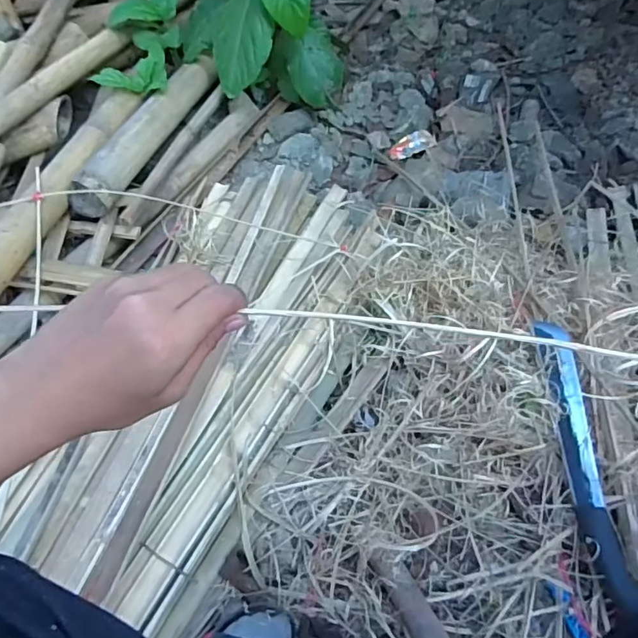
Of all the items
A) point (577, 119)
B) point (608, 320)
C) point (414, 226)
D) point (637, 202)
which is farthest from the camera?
point (577, 119)

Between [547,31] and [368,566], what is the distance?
1.474 metres

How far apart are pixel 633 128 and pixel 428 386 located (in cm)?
92.0

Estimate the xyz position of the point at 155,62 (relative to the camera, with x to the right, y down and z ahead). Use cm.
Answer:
(-35.0, -54.8, 110.8)

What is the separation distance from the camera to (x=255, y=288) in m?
0.867

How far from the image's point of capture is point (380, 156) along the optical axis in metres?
1.191

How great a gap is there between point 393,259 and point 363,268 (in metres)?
0.052

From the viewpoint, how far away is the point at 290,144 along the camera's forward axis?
1.186 meters

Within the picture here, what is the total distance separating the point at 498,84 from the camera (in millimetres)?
1322

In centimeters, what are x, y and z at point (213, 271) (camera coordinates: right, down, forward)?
(-18.3, -8.2, 88.8)

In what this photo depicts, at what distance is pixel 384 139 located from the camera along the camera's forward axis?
1.226 metres

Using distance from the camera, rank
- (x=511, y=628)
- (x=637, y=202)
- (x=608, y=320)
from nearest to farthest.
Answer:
(x=511, y=628)
(x=608, y=320)
(x=637, y=202)

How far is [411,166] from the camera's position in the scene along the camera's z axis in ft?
3.806

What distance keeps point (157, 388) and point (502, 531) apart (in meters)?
0.589

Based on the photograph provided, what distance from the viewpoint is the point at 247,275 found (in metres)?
0.887

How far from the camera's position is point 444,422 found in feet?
2.472

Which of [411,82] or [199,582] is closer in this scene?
[199,582]

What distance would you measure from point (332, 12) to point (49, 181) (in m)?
1.061

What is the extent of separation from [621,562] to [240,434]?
1.659 ft

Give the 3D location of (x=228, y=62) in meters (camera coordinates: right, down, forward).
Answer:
(-0.190, -0.536, 1.089)

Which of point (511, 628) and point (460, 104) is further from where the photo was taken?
point (460, 104)

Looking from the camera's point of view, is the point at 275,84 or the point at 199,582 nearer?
the point at 199,582

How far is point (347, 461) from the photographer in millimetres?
740
